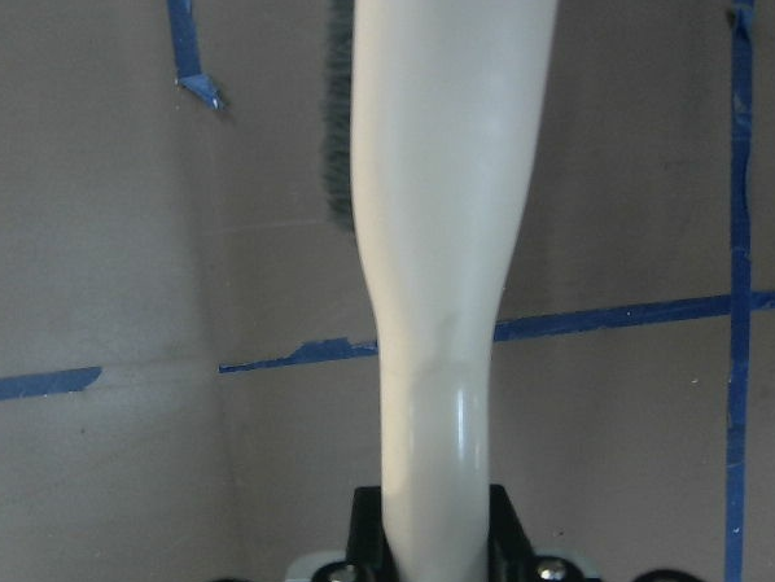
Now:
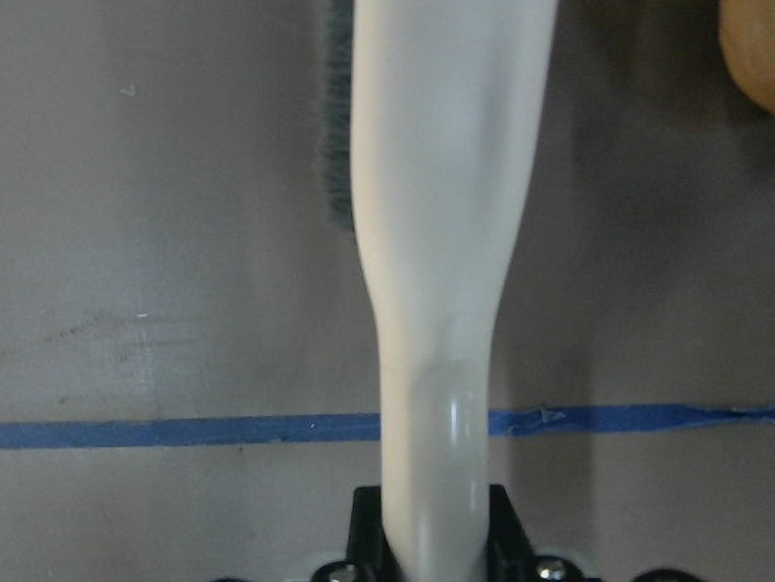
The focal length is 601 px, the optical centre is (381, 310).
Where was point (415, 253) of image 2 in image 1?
moved
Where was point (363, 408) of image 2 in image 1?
[668, 297]
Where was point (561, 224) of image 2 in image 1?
out of view
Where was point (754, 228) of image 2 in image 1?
out of view
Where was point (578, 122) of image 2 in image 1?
out of view
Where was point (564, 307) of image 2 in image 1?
out of view
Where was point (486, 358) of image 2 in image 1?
moved
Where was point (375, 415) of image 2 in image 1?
[676, 302]
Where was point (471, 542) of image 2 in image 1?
moved
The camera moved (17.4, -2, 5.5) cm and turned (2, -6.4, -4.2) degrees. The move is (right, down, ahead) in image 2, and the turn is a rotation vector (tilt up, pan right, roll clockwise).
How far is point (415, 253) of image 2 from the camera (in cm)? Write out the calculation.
In image 1: it moved, so can't triangulate
Estimated depth ≈ 11.7 cm
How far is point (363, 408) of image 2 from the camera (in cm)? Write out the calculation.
In image 1: (668, 297)
Lens distortion: small
With the camera's turn undone = (668, 297) rotated by (-2, 6.4, 4.2) degrees = (755, 343)
Shift in x = 755 - 363 = 392 px
Pixels from centre = 755 - 381 = 374 px
Depth = (focal length * move right - pixels from centre * move ahead) / shift = (601 * 17.4 - 374 * 5.5) / 392 = (10457.4 - 2057) / 392 = 8400.4 / 392 = 21.4 cm
